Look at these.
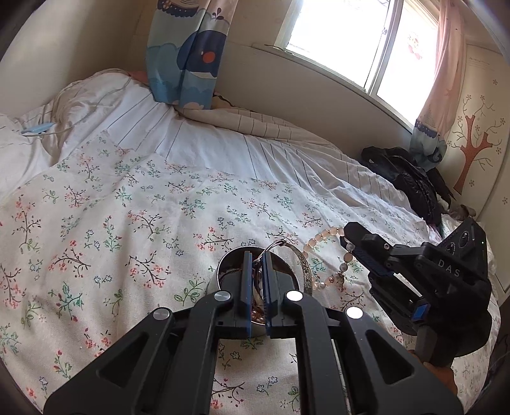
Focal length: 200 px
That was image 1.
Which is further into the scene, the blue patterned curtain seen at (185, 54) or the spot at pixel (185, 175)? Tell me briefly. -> Probably the blue patterned curtain seen at (185, 54).
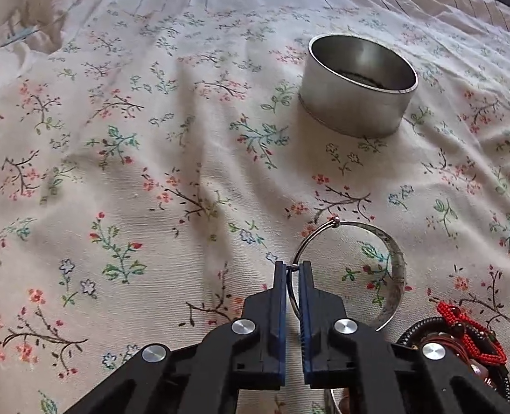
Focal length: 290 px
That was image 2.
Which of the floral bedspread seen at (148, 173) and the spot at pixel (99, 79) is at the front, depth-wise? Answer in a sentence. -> The floral bedspread seen at (148, 173) is in front.
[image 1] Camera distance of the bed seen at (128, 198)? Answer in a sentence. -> I'd estimate 28.5 cm.
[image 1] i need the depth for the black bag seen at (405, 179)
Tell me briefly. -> Close to 73.9 cm.
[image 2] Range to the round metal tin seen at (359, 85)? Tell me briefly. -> About 18.2 cm from the camera.
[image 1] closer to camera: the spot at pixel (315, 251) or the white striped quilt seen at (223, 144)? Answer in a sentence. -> The spot at pixel (315, 251) is closer.
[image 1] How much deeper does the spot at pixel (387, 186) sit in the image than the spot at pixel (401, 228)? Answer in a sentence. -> The spot at pixel (387, 186) is farther by 18.2 cm.
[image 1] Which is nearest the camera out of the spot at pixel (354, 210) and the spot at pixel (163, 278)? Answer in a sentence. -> The nearer one is the spot at pixel (163, 278).
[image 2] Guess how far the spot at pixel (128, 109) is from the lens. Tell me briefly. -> Approximately 22.7 cm.
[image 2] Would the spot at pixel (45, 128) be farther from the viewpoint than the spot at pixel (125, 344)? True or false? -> true
